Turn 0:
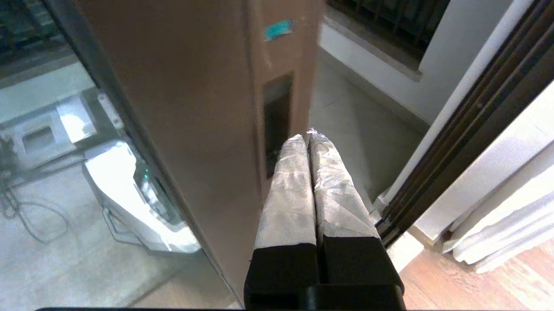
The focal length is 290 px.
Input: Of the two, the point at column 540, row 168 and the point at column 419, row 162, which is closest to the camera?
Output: the point at column 540, row 168
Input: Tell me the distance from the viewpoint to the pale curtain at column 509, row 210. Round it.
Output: approx. 78 centimeters
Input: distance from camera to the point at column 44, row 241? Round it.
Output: approx. 113 centimeters
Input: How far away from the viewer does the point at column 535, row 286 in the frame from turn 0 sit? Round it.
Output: approx. 109 centimeters
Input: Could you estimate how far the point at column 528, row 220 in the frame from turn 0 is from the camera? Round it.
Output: approx. 79 centimeters
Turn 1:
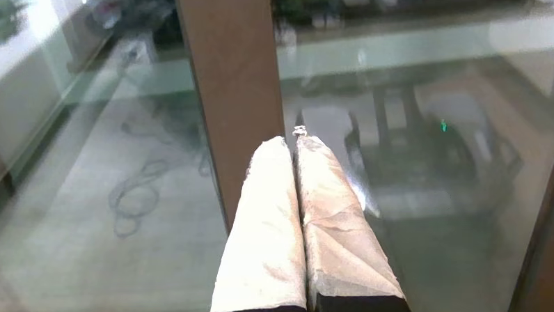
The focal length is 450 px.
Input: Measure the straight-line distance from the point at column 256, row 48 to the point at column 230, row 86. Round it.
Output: approx. 4 centimeters
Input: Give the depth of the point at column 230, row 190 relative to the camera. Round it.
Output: approx. 47 centimeters
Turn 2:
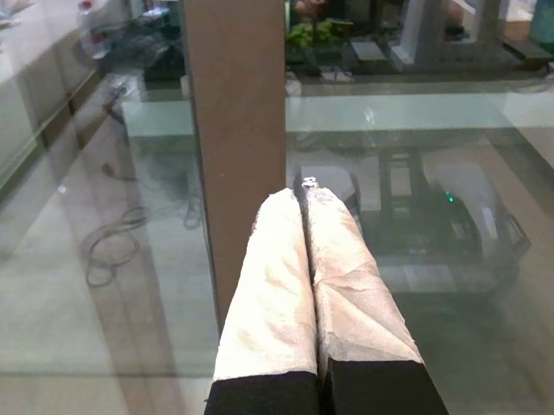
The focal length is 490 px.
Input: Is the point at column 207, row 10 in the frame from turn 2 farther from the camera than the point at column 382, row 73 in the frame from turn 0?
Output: no
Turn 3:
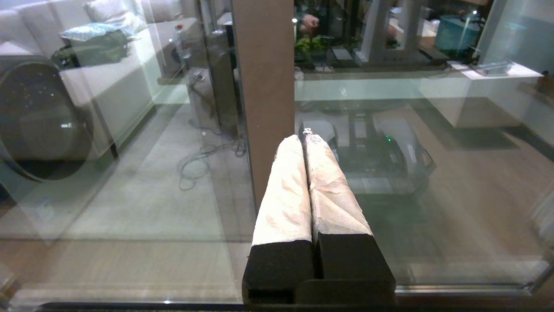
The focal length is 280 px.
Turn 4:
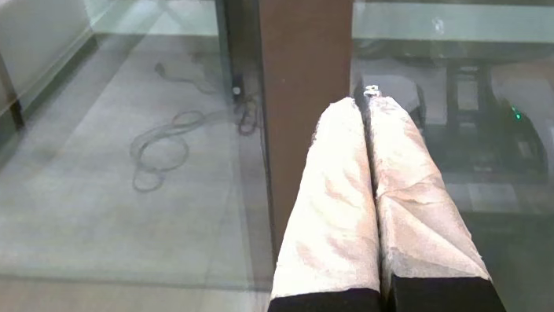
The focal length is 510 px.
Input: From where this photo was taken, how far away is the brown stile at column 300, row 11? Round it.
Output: approx. 36 centimeters
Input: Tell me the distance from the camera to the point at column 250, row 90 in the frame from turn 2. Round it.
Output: approx. 36 centimeters
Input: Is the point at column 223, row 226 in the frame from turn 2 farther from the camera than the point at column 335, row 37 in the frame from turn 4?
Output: yes
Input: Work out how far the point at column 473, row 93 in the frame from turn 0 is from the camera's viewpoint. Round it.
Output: approx. 63 centimeters
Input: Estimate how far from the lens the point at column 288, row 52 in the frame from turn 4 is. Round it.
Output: approx. 39 centimeters
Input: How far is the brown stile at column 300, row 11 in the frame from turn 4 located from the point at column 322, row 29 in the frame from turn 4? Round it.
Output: approx. 2 centimeters
